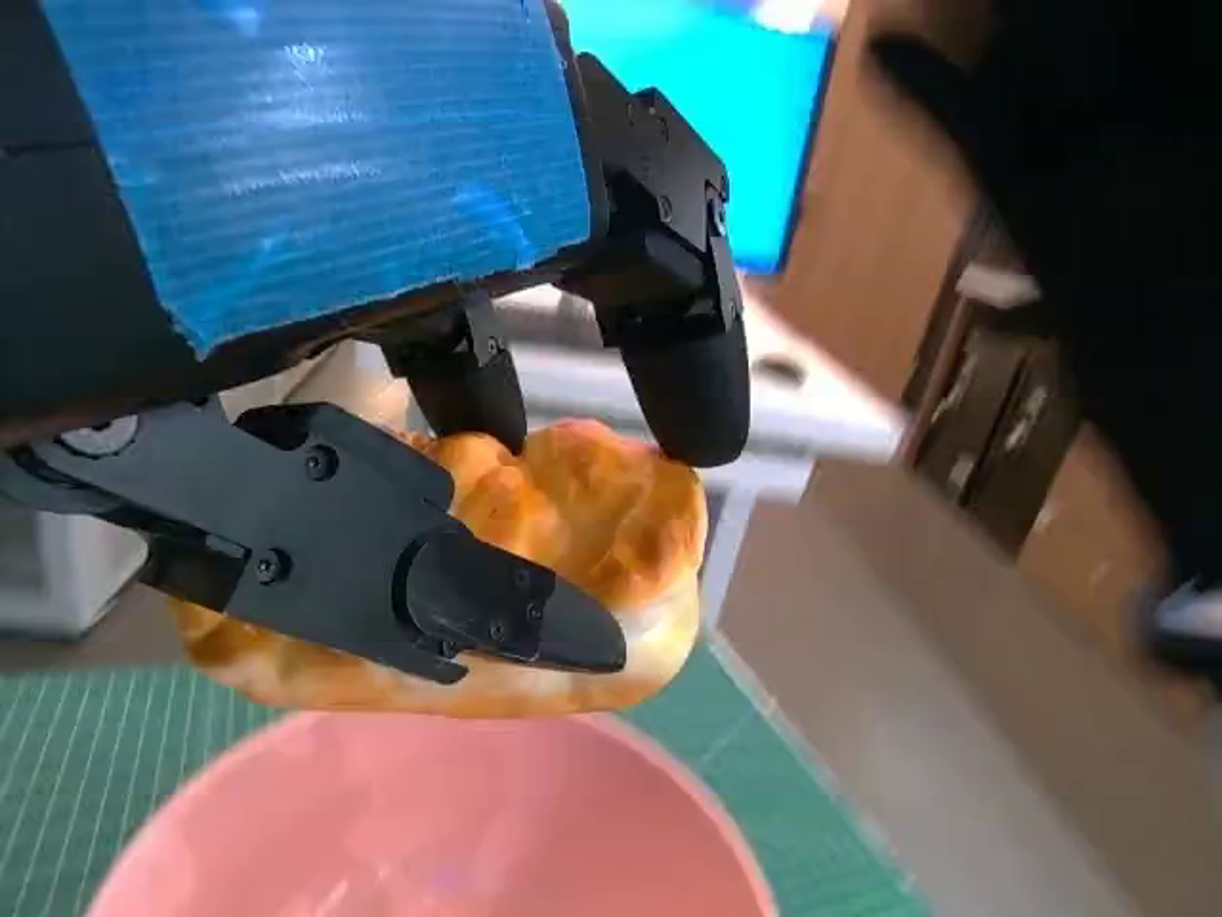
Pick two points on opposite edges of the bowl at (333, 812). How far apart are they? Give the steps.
Physical span: about 18.4 cm
Opposite edges: (155, 814), (726, 814)
Span in the image = 726 - 155 = 571 px
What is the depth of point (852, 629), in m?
1.852
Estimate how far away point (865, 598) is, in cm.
201.4
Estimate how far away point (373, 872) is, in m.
0.284
